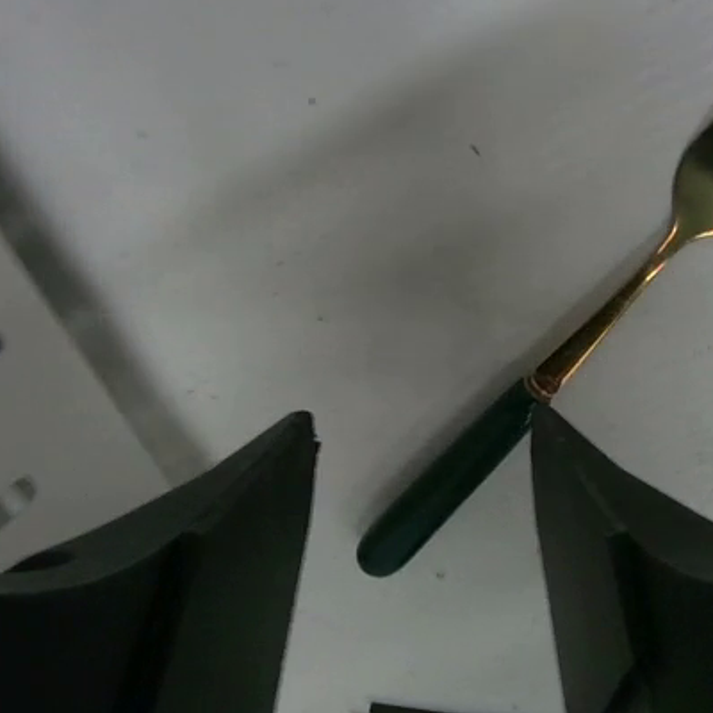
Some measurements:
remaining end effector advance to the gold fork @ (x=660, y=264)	32 mm
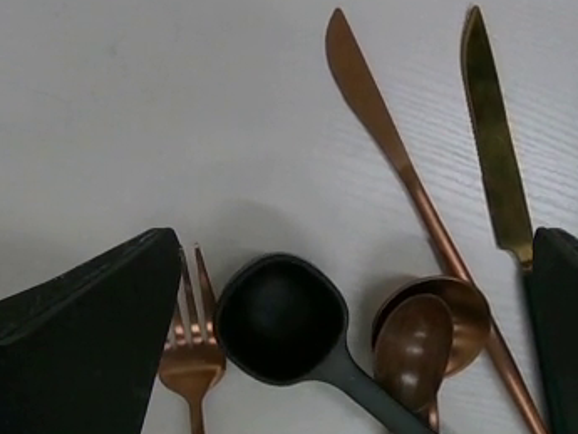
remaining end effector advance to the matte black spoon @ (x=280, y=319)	30 mm
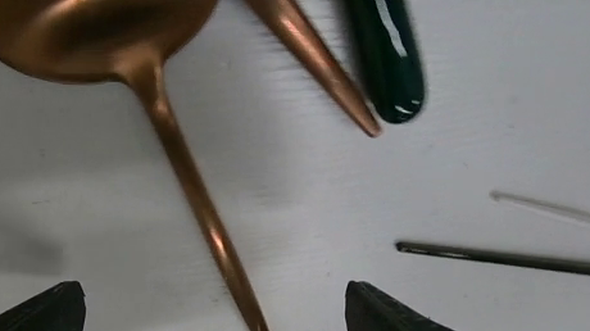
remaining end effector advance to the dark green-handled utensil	31 mm
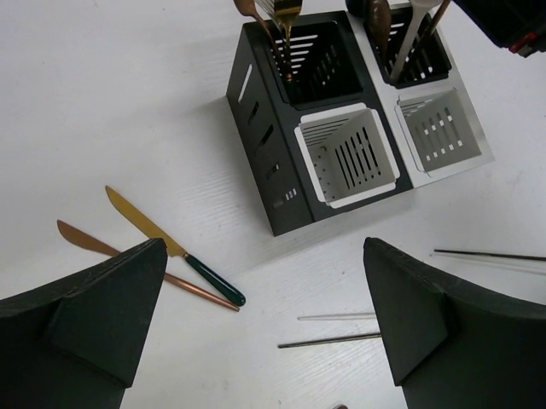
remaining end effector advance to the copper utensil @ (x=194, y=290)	78 mm
